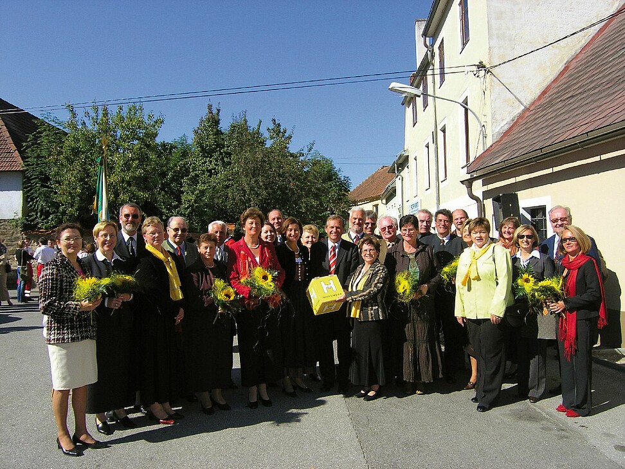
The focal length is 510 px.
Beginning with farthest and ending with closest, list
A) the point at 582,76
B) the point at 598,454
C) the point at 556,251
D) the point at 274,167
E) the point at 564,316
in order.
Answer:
1. the point at 274,167
2. the point at 582,76
3. the point at 556,251
4. the point at 564,316
5. the point at 598,454

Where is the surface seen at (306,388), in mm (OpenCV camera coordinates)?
(-76, 1922, 6434)

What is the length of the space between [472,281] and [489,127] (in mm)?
8860

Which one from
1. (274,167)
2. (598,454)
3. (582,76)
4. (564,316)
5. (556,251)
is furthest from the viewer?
(274,167)

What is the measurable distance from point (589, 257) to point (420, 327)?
6.49 feet

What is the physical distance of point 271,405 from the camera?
230 inches

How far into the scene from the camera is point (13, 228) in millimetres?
24516

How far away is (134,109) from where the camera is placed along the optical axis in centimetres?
2452

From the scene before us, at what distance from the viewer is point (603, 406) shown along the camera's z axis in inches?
221

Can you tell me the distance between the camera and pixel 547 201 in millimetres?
10258

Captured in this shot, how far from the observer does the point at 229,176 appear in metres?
24.1

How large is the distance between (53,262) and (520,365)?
514cm

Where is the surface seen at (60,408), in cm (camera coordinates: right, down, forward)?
(-221, 152, 450)

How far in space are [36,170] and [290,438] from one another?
23.8 meters

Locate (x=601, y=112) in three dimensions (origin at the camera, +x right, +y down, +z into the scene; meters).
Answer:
(4.84, -2.04, 8.62)

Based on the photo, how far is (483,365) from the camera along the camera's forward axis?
5688mm

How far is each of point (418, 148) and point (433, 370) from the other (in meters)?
17.9

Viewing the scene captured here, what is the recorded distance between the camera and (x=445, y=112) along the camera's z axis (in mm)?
17641

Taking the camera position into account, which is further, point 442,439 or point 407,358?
point 407,358

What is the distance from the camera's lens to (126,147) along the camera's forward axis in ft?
78.8

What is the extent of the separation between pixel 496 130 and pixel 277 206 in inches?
478

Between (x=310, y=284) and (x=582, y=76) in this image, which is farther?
(x=582, y=76)

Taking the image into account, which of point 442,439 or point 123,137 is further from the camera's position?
point 123,137
